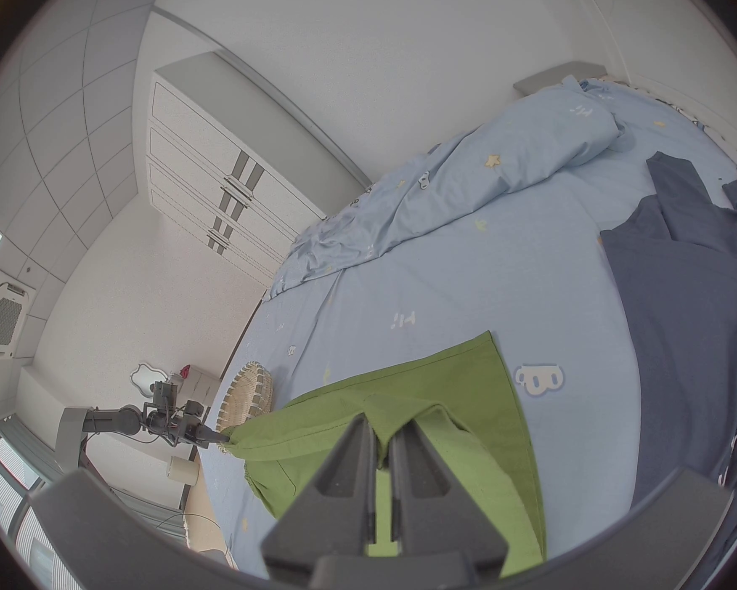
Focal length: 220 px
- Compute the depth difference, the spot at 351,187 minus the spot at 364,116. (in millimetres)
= 342
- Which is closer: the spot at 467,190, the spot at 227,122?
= spot at 467,190
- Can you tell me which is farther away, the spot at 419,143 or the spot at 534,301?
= spot at 419,143
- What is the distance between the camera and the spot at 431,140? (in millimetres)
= 1162
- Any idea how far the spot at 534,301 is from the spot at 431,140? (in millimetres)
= 1359
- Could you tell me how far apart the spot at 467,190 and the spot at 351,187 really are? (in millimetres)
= 1275
